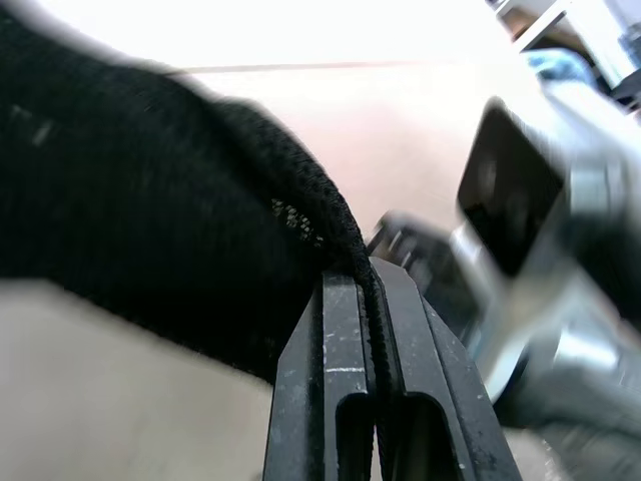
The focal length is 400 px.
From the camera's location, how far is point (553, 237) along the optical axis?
0.358ft

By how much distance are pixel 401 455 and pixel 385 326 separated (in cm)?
2.0

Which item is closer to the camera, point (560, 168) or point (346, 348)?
point (346, 348)

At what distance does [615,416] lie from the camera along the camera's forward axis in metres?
0.139

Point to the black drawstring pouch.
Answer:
(150, 181)

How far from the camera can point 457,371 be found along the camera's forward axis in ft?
0.205

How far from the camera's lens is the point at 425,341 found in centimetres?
6.6

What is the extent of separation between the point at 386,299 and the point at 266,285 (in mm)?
30

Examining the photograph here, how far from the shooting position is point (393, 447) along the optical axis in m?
0.062

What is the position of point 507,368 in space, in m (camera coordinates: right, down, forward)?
(0.065, 0.044, 0.138)

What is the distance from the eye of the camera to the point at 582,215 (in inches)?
3.95

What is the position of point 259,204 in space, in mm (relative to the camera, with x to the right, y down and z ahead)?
(-14, -8, 89)

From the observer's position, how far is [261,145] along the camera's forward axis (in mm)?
86

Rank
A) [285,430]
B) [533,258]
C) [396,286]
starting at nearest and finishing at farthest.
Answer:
[285,430]
[396,286]
[533,258]

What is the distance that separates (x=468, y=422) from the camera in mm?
56

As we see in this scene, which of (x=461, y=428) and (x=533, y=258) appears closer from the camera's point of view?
(x=461, y=428)

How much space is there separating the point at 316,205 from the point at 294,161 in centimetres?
1.1

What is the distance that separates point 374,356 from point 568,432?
0.123 m
